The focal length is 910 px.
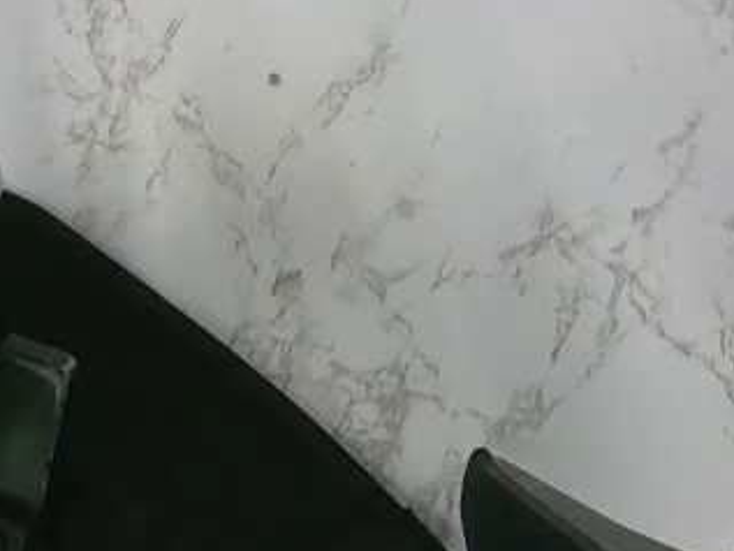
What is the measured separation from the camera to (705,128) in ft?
1.028

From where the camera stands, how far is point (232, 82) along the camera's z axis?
366 mm

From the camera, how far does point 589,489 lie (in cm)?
29.1

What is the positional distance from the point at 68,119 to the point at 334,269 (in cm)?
14.4

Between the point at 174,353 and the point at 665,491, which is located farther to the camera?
the point at 174,353

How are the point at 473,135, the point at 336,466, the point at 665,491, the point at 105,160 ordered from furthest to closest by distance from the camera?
the point at 105,160, the point at 473,135, the point at 336,466, the point at 665,491

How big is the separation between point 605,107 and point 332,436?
0.144 meters

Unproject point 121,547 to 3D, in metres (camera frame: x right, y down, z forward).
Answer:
(-0.089, 0.100, 0.316)

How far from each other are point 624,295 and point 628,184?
37mm

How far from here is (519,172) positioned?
32.5 centimetres

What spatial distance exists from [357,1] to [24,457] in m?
0.217

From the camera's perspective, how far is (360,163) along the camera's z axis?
0.342 m

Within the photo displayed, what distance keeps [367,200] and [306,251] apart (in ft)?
0.093

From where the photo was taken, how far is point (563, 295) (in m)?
0.310

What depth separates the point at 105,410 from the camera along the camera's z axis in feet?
1.102

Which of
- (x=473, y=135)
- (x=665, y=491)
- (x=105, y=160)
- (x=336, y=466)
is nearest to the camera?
(x=665, y=491)

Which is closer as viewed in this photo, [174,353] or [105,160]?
[174,353]

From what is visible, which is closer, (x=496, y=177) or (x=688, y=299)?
(x=688, y=299)

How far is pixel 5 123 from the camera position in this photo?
1.290 feet

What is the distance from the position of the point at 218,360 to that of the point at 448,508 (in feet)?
0.322

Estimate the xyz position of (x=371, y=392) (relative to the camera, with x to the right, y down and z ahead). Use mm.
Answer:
(1, 41, 317)

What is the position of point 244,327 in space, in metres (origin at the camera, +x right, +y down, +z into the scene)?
(-0.046, 0.020, 0.335)

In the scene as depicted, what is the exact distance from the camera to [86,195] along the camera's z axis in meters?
0.371
